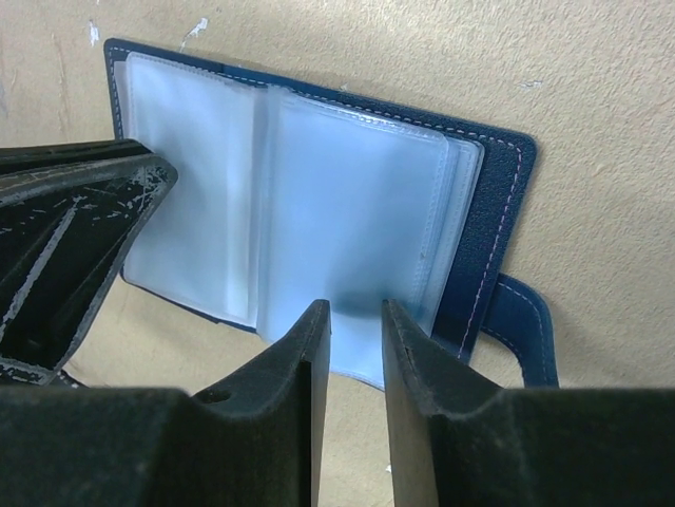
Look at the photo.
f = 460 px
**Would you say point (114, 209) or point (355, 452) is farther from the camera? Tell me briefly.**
Point (355, 452).

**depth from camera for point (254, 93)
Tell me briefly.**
Estimated at 15 cm.

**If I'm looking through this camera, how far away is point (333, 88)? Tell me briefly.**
About 14 cm from the camera.

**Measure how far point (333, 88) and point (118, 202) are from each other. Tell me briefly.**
Close to 8 cm.

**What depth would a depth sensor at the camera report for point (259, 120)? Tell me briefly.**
Around 15 cm.

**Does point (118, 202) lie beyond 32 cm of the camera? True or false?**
false

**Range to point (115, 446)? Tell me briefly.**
Looks like 3 cm.

